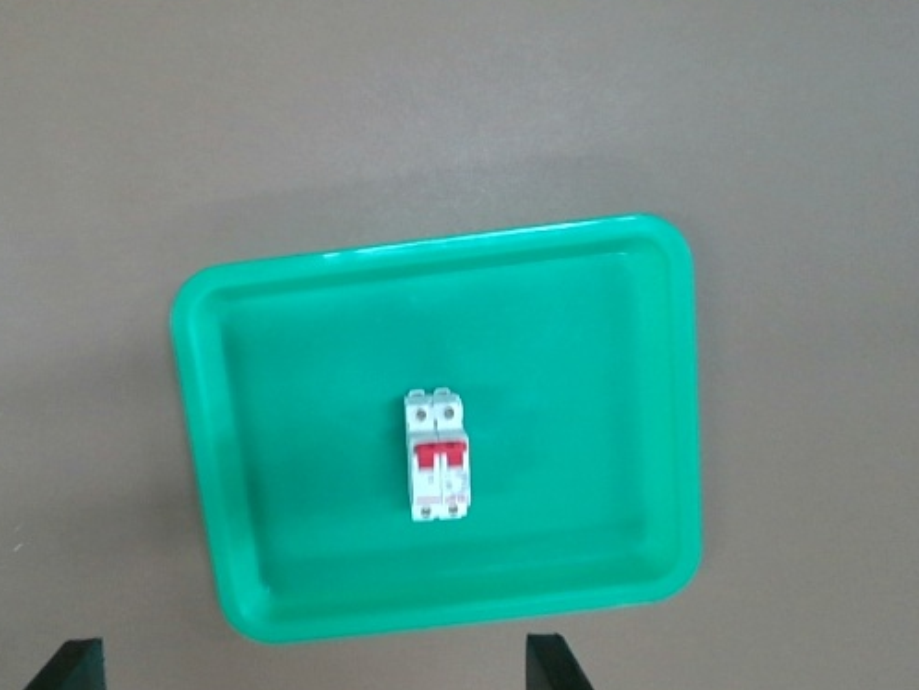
<question>sideways move needed to align with the green tray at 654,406? Answer in a sentence.</question>
<answer>The side offset from the fingertips to the green tray works out to 21.2 centimeters right.</answer>
<question>gripper pushed 42 centimeters where it points... still short of the green tray?</question>
<answer>no</answer>
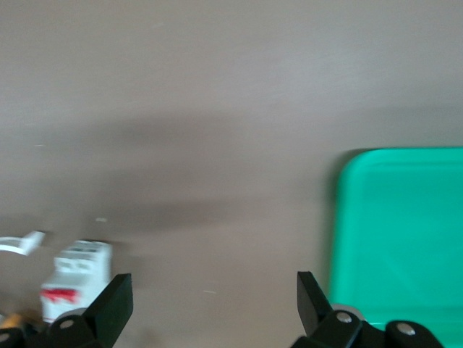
<question>sideways move needed to align with the circuit breaker at 76,280? Answer in a sentence.</question>
<answer>The side offset from the fingertips to the circuit breaker at 76,280 works out to 14.8 centimeters left.</answer>
<question>gripper pushed 30 centimeters where it points... still short of the circuit breaker at 76,280?</question>
<answer>no</answer>
